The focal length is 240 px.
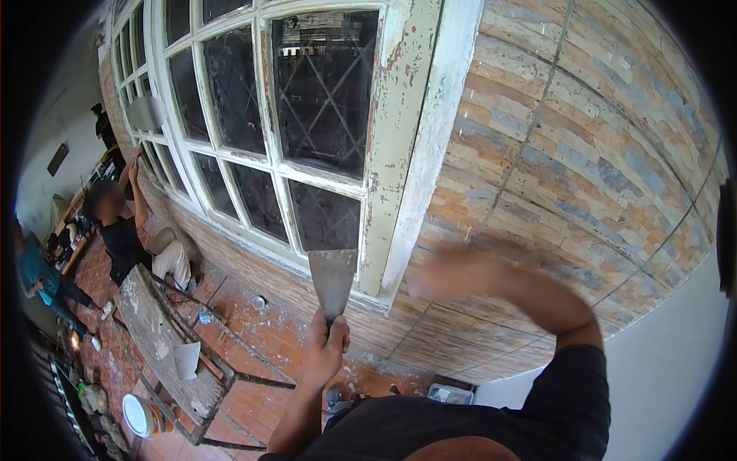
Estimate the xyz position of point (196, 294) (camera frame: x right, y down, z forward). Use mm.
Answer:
(-1408, 440, 1408)

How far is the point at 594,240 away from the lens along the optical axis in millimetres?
292

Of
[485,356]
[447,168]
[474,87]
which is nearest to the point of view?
[474,87]

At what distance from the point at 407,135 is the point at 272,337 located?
147.8 centimetres

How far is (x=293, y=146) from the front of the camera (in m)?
0.469

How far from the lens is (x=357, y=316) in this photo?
36.72 inches

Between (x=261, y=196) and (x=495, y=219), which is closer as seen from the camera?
(x=495, y=219)

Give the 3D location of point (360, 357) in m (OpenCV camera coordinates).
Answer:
(-0.096, 0.733, 1.322)

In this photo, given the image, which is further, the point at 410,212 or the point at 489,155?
the point at 410,212

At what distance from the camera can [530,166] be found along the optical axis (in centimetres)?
27.5

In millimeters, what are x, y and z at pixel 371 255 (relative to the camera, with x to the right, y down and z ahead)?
(-14, 44, 622)

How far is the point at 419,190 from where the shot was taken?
416mm

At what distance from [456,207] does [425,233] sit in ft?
0.306

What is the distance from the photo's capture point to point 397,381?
48.46 inches

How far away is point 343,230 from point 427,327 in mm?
445

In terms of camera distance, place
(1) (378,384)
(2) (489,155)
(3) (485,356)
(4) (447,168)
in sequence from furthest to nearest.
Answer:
(1) (378,384) → (3) (485,356) → (4) (447,168) → (2) (489,155)

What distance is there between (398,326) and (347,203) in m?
0.534

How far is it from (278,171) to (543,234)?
0.582 m

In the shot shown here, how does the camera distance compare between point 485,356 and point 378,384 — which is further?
point 378,384

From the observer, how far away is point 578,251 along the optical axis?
325 mm

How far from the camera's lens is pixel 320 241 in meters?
0.692

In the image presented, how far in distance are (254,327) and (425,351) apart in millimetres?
1141

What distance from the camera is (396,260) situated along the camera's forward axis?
0.595 metres
